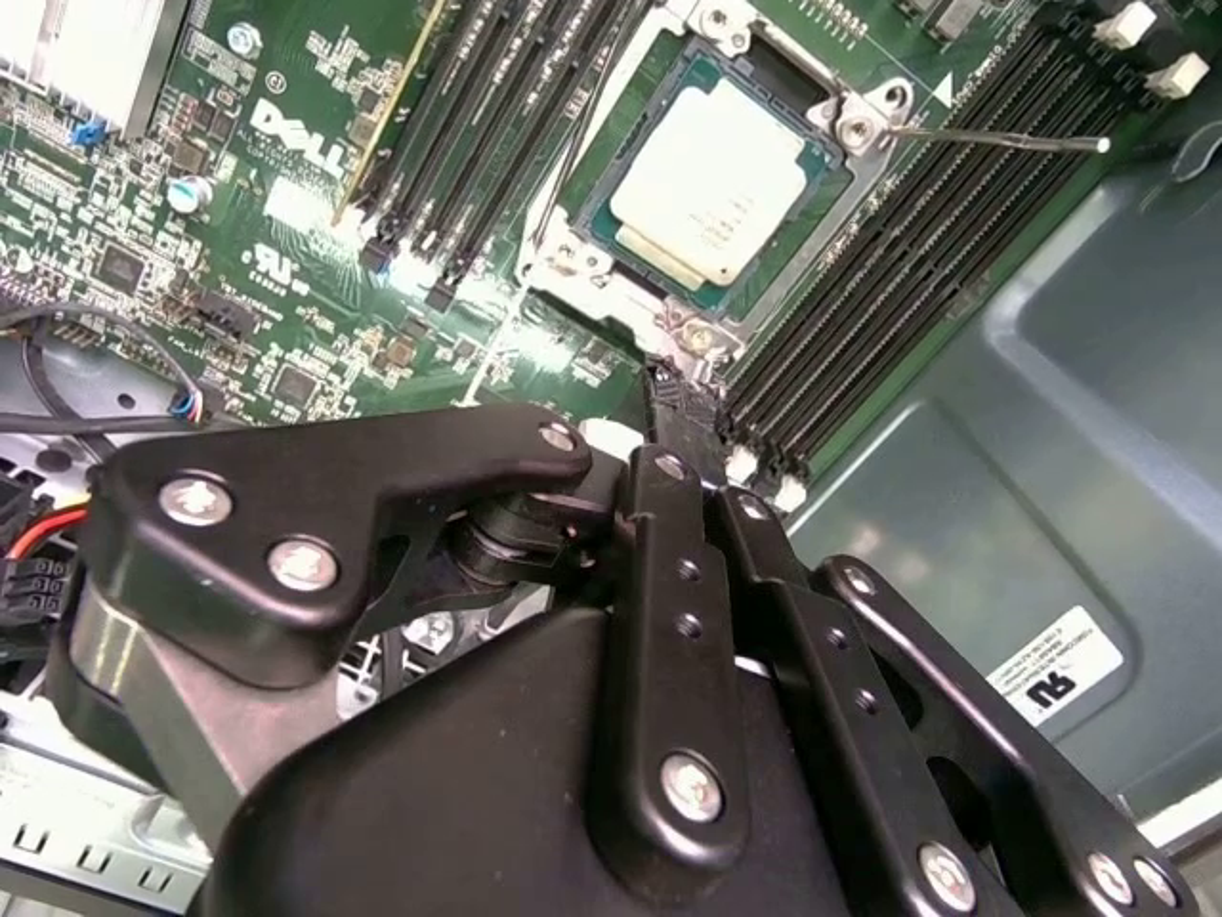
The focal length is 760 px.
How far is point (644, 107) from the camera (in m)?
0.199
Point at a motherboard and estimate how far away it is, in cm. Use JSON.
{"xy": [783, 125], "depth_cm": 19.6}
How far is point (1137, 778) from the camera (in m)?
0.130
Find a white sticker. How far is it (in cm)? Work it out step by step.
Position in the image: (1072, 658)
Edges: (1033, 639), (1078, 696)
Size in pixels = sqrt((1078 - 1033)^2 + (696 - 639)^2) = 73 px
True size ≈ 1.5 cm
Depth = focal length * true size / size in pixels = 760 * 1.5 / 73 = 15.6 cm
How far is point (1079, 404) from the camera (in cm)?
18.4
